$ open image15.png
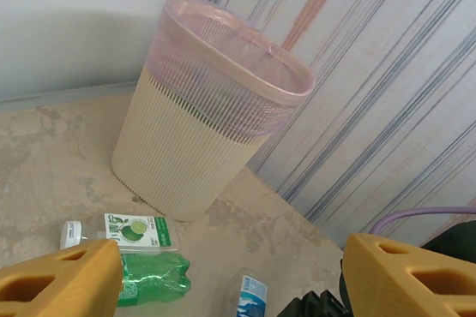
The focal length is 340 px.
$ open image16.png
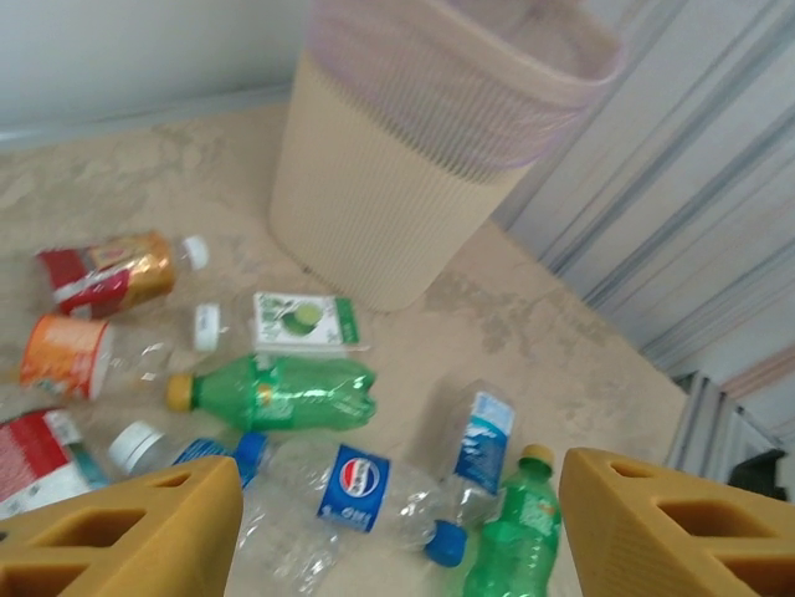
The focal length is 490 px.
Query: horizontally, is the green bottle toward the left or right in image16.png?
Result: left
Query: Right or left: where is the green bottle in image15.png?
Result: left
